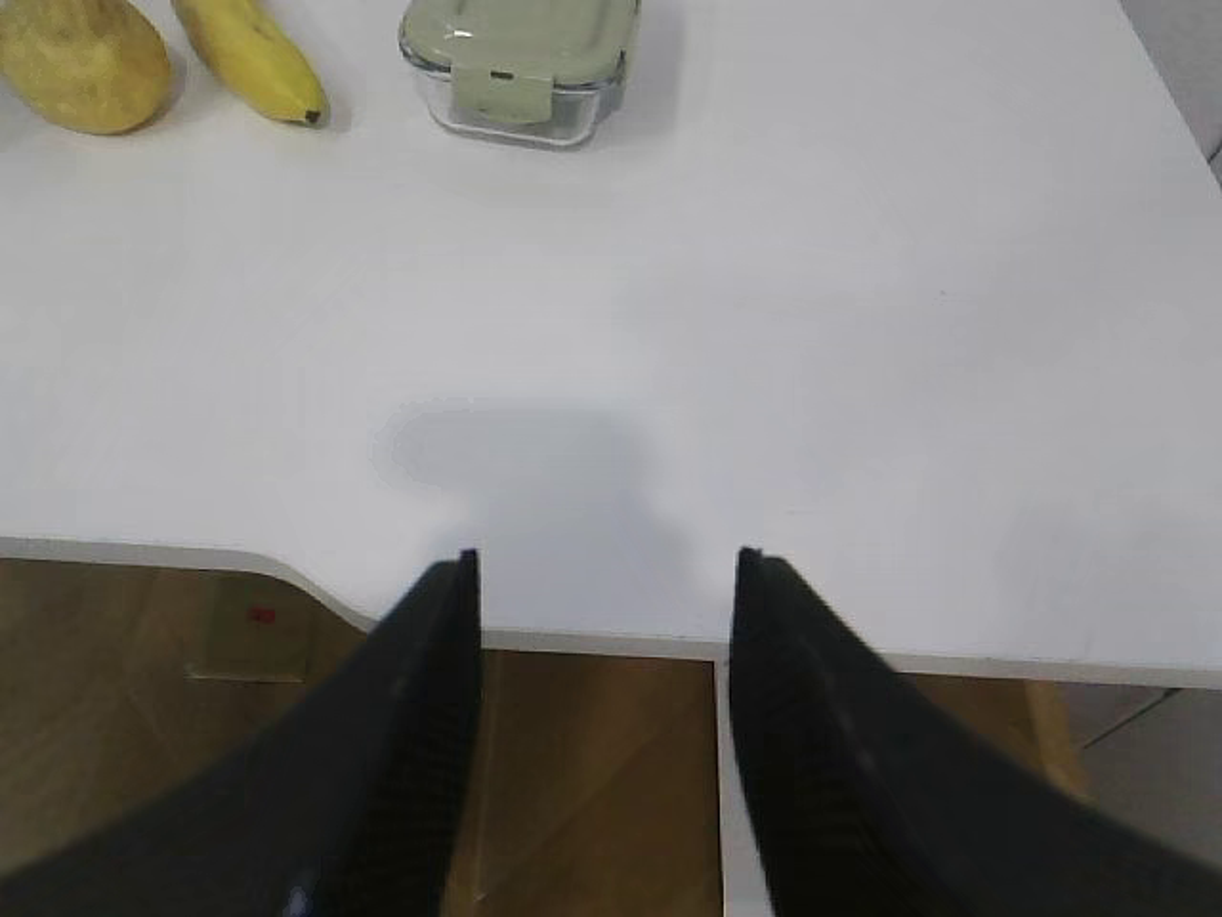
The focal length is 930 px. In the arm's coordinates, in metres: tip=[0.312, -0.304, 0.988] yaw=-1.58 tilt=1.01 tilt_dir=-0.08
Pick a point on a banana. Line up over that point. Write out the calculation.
Banana: pixel (235, 37)
Where the gripper would land: (526, 857)
Offset right in the image ≈ -0.148 m
Offset up in the image ≈ 0.353 m
Image right, in the arm's axes = (cos(yaw), sin(yaw)) = (cos(-1.58), sin(-1.58)) = (-0.009, -1.000)
Image up, in the arm's axes = (-sin(yaw), cos(yaw)) = (1.000, -0.009)
Move = offset right × image right + offset up × image up = -0.148 × (-0.009, -1.000) + 0.353 × (1.000, -0.009) = (0.354, 0.145) m
New position = tip + move = (0.312, -0.304) + (0.354, 0.145) = (0.666, -0.159) m
Length of the move = √(0.354² + 0.145²) = 0.383 m
Lined up to begin with (within 0.02 m)? 0.383 ≥ 0.02, so no
